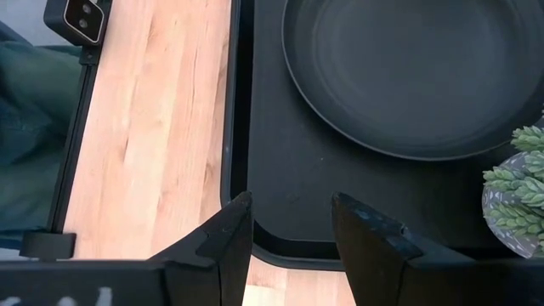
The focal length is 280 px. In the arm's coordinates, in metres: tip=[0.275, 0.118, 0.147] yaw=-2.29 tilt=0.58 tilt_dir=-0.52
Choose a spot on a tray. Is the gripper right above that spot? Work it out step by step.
Tray: at (291, 161)
Where the gripper would land: (302, 208)
Error right in the picture ≈ -0.009 m
Error up in the picture ≈ 0.045 m
Picture right, in the arm's axes = (cos(yaw), sin(yaw)) = (cos(-2.29), sin(-2.29)) = (-0.659, -0.752)
Picture up, in the arm's axes = (-sin(yaw), cos(yaw)) = (0.752, -0.659)
Move = error right × picture right + error up × picture up = -0.009 × (-0.659, -0.752) + 0.045 × (0.752, -0.659) = (0.040, -0.023) m
Goal = tip + move = (0.275, 0.118) + (0.040, -0.023) = (0.315, 0.095) m
Length of the move = √(0.040² + (-0.023)²) = 0.046 m
Lined up (within 0.02 m)? 0.046 ≥ 0.02, so no
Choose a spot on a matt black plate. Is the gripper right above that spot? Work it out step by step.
Matt black plate: at (416, 70)
Where the gripper would land: (302, 208)
Error right in the picture ≈ 0.114 m
Error up in the picture ≈ 0.132 m
Picture right, in the arm's axes = (cos(yaw), sin(yaw)) = (cos(-2.29), sin(-2.29)) = (-0.659, -0.752)
Picture up, in the arm's axes = (-sin(yaw), cos(yaw)) = (0.752, -0.659)
Move = error right × picture right + error up × picture up = 0.114 × (-0.659, -0.752) + 0.132 × (0.752, -0.659) = (0.024, -0.173) m
Goal = tip + move = (0.275, 0.118) + (0.024, -0.173) = (0.299, -0.055) m
Length of the move = √(0.024² + (-0.173)²) = 0.175 m
Lined up (within 0.02 m)? 0.175 ≥ 0.02, so no
